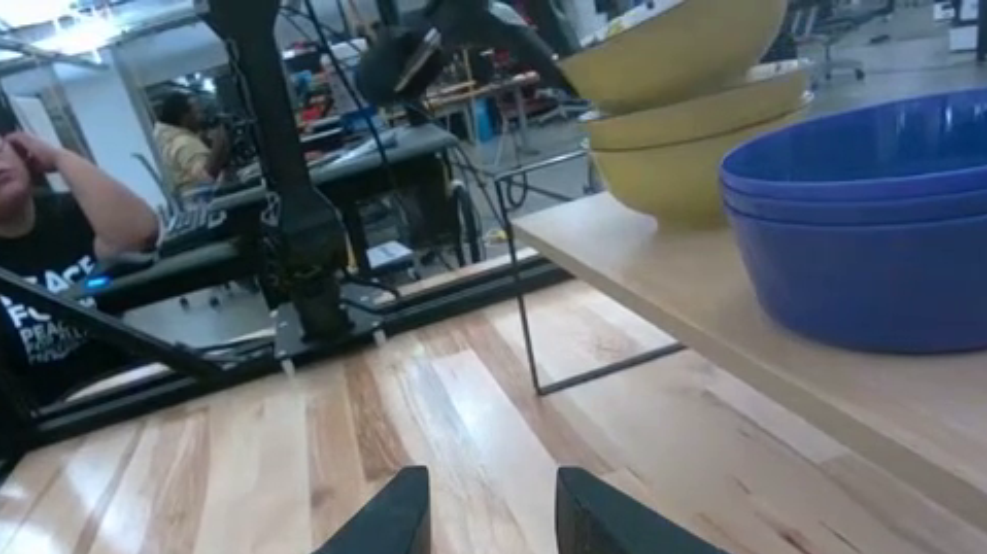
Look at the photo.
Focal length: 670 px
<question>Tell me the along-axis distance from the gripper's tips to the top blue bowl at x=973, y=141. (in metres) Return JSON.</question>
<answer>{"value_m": 0.162}</answer>
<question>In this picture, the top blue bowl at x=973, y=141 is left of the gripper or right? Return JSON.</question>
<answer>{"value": "right"}</answer>
